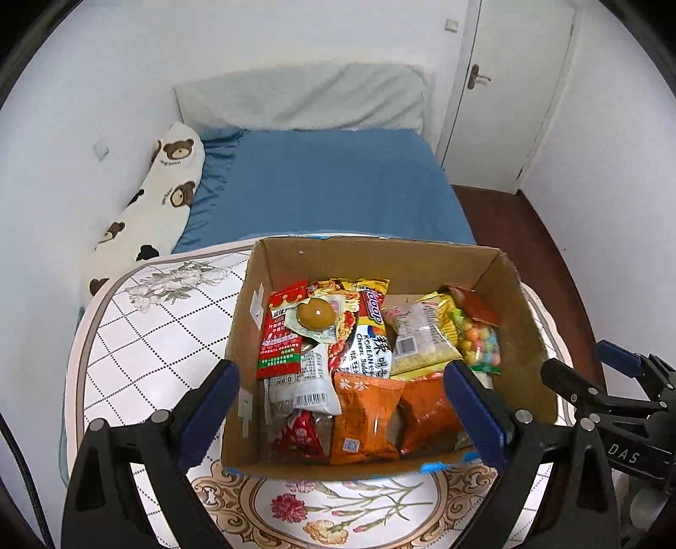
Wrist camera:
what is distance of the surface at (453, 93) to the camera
around 108.6 cm
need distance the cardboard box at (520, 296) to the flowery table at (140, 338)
around 50.2 cm
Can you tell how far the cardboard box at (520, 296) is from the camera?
around 27.7 cm
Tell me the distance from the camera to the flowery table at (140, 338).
around 26.9 cm
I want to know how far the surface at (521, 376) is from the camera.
around 25.1 cm
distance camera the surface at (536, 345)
around 24.1 cm
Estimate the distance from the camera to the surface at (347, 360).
around 27.1 cm
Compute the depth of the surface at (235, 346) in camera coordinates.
around 22.2 cm
